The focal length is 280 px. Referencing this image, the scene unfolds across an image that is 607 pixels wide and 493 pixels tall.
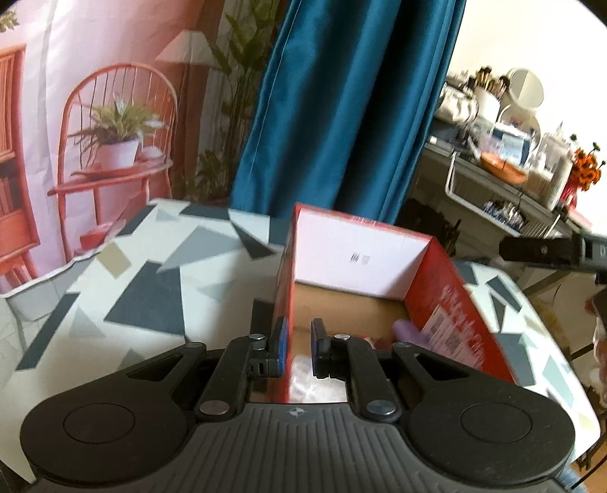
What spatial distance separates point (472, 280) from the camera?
0.631 m

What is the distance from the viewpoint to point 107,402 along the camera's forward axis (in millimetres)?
52

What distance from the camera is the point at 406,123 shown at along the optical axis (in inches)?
20.93

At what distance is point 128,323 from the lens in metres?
0.302

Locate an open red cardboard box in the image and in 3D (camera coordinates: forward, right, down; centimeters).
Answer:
(448,303), at (34.5, 20.2, 6.4)

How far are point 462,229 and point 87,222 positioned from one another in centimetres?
152.9

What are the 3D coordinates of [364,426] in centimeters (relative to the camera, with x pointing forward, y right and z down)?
(5.2, 1.4, 3.7)

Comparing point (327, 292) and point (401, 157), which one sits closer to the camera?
point (327, 292)

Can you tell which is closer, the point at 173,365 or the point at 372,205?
the point at 173,365

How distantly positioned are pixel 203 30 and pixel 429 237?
963 millimetres

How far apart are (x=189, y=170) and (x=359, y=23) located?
0.843 meters

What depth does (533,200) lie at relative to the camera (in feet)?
1.869

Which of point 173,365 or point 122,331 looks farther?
point 122,331

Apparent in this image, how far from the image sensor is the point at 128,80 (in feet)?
2.005

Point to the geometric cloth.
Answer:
[133,288]

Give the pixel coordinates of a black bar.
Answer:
[550, 250]

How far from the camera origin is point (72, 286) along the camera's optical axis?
1.035ft

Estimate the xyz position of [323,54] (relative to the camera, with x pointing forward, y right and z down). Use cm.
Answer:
(42.2, 4.3, -37.5)

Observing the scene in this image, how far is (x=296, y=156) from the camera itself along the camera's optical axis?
0.559 m

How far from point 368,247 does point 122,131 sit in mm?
811
